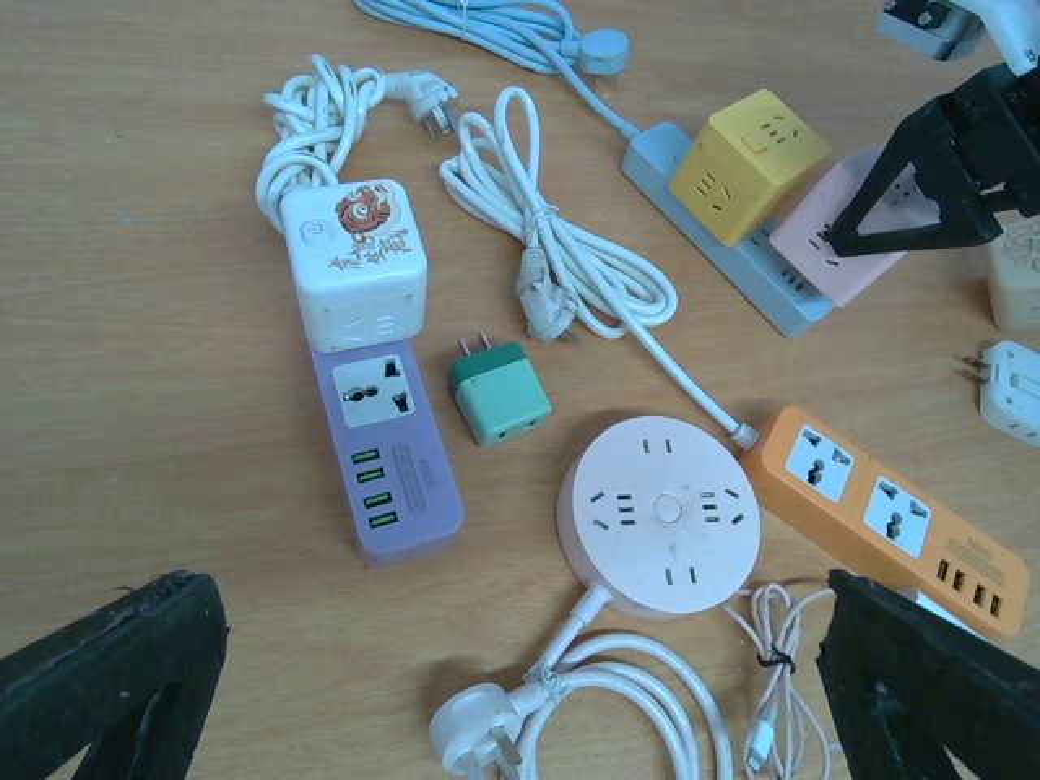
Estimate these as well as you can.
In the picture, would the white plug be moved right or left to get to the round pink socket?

Right

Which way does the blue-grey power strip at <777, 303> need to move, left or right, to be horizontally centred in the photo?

Left

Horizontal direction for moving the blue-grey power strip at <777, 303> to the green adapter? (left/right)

Left

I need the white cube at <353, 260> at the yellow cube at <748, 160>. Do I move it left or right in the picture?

Right

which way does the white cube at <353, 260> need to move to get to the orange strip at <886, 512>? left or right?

Right

